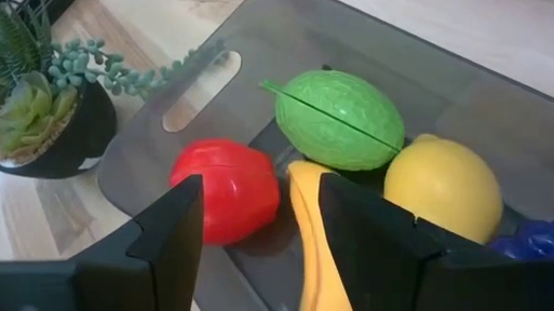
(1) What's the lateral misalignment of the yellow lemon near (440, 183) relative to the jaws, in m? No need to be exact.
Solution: right by 0.07
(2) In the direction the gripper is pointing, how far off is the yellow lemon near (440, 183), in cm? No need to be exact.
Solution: 3
